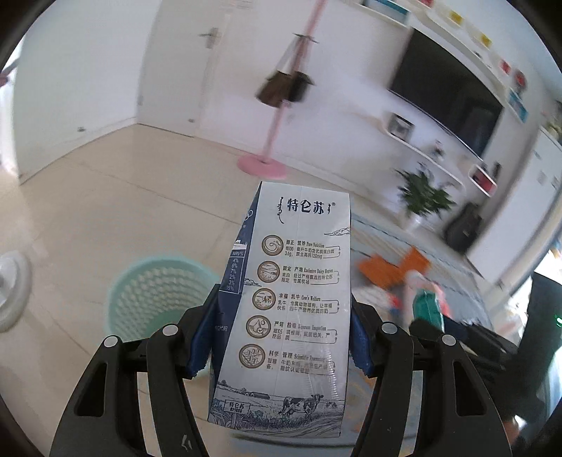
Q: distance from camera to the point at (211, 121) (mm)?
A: Around 1541 mm
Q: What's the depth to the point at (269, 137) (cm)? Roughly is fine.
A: Around 138 cm
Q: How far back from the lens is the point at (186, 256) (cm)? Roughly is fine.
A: Around 74 cm
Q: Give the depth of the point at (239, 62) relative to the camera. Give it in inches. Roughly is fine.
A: Around 48 in
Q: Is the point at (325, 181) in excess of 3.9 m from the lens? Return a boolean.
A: False
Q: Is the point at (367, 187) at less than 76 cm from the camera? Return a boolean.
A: False
